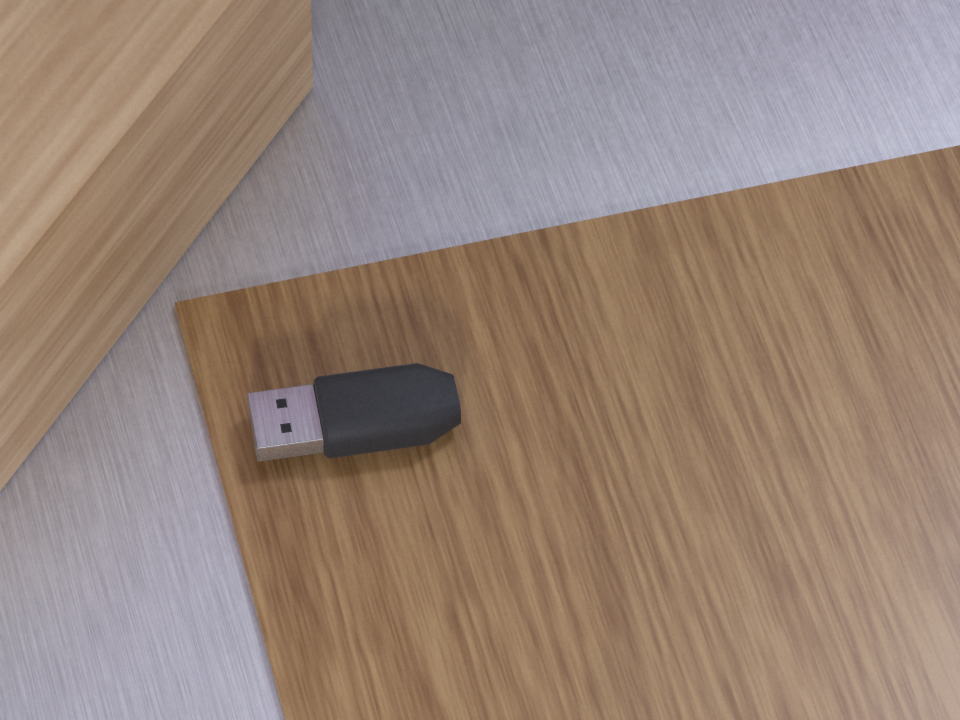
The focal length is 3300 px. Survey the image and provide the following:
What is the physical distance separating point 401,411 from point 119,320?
0.06m

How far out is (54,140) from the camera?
1.830 ft

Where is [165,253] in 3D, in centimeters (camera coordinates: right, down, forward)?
(-5.7, -1.9, 60.0)

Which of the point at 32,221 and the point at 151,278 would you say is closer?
the point at 32,221

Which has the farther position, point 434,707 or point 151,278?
point 151,278

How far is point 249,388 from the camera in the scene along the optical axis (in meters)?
0.59

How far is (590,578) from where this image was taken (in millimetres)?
570

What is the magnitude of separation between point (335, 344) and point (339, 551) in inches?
1.73

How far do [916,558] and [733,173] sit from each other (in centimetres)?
9.0

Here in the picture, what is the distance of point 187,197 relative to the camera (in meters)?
0.60

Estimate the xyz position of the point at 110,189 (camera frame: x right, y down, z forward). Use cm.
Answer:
(-6.3, -2.9, 56.5)

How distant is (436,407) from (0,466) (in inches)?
3.01

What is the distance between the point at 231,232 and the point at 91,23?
0.06 metres

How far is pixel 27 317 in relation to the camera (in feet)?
1.82

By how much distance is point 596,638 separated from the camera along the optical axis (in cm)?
56.3

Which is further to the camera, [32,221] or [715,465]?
[715,465]

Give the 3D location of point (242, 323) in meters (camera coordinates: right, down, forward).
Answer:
(-0.043, -0.007, 0.599)

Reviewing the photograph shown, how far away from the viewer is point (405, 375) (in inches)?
22.90

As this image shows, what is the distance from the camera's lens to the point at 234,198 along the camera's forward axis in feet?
2.02

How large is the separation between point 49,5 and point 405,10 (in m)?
0.09

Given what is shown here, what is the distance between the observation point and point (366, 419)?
57.6cm
